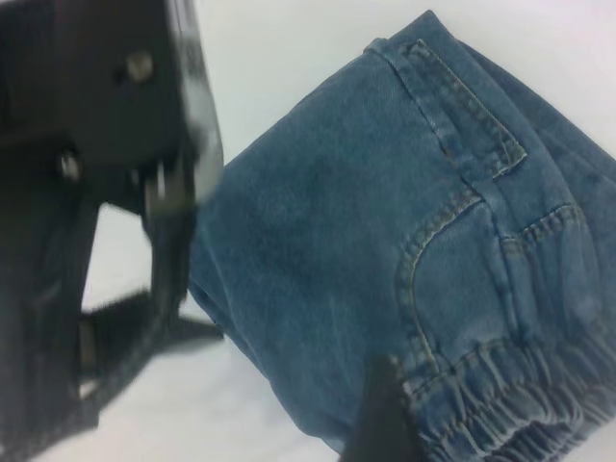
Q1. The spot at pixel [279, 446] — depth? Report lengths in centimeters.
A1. approx. 36.0 cm

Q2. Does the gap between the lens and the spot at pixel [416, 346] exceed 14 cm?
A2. yes

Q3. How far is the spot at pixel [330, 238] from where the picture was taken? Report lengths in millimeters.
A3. approx. 357 mm

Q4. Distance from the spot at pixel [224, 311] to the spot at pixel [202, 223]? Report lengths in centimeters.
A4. approx. 5.8 cm

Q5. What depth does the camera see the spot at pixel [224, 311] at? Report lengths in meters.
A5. approx. 0.373 m

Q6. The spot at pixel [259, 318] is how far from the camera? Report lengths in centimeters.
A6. approx. 35.7 cm

